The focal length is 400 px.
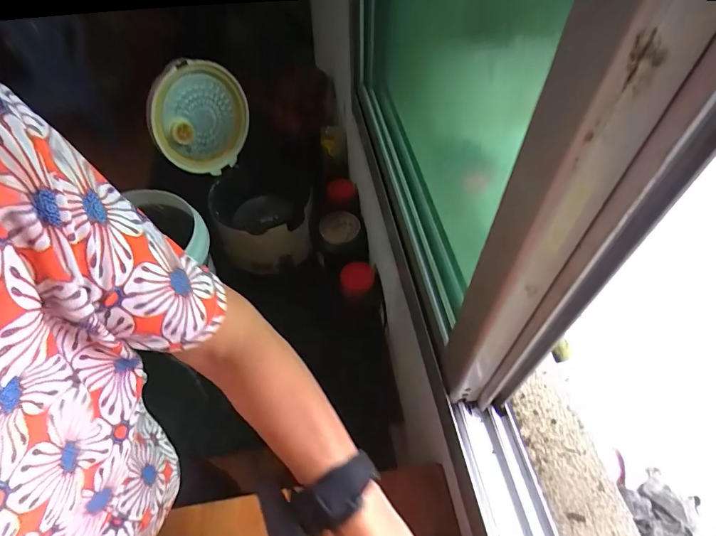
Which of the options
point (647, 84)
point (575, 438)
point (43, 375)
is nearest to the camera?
point (647, 84)

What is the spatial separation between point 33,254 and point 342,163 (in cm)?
90.5

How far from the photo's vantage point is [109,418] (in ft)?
0.913

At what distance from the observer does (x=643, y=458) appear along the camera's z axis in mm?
1068

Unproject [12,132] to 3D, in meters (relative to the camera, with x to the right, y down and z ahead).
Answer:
(-0.155, -0.061, 0.181)

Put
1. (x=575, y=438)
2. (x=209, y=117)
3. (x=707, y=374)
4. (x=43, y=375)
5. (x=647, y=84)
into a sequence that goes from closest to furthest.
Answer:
(x=647, y=84), (x=43, y=375), (x=575, y=438), (x=209, y=117), (x=707, y=374)

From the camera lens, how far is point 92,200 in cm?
21.7

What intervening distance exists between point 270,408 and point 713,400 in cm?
123.9

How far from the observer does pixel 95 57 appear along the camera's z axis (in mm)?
743

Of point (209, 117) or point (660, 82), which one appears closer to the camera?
point (660, 82)

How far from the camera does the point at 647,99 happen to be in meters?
0.175

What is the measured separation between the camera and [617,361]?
1.088 m

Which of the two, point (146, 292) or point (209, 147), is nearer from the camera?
point (146, 292)

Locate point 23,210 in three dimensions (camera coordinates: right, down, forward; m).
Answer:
(-0.149, -0.026, 0.179)

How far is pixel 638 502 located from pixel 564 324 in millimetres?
750

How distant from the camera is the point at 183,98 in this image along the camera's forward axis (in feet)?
2.677

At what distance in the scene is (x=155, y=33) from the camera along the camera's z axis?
2.426ft

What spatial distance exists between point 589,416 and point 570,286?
1073 millimetres

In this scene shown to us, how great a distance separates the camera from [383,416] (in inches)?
30.63

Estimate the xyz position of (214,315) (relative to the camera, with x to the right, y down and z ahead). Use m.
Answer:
(-0.105, 0.035, 0.295)

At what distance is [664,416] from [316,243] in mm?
1019

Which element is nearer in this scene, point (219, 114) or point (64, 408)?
point (64, 408)

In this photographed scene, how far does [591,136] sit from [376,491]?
28.2 cm
